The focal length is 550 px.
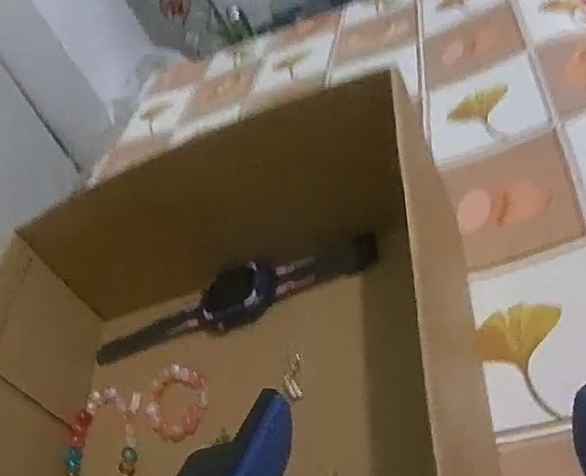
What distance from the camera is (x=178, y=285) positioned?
1.284 feet

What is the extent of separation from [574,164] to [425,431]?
0.178m

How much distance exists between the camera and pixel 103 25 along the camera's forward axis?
5.916 ft

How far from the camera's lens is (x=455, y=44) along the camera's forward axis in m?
0.455

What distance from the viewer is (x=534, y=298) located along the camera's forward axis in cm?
25.7

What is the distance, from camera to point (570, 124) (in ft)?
1.020

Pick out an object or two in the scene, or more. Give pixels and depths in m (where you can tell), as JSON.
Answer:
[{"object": "longer coloured bead bracelet", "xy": [101, 457]}, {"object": "small pink bead bracelet", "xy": [181, 406]}, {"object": "dark watch", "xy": [239, 292], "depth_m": 0.350}, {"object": "open cardboard box", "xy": [435, 243]}]

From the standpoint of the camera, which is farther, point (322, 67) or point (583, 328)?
point (322, 67)

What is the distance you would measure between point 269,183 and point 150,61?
168.7 cm

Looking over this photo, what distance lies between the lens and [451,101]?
403mm

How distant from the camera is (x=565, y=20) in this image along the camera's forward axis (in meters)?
0.382

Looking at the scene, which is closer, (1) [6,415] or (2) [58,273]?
(1) [6,415]

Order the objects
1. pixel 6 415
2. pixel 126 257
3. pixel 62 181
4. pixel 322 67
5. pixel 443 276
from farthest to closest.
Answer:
1. pixel 62 181
2. pixel 322 67
3. pixel 126 257
4. pixel 6 415
5. pixel 443 276

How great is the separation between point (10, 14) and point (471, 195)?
5.644ft

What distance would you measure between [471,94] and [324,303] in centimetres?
19.9

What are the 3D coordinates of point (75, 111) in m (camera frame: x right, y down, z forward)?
(-0.773, -0.428, 1.766)

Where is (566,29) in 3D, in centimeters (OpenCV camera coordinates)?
(20.8, -17.0, 37.3)

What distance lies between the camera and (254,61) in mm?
650
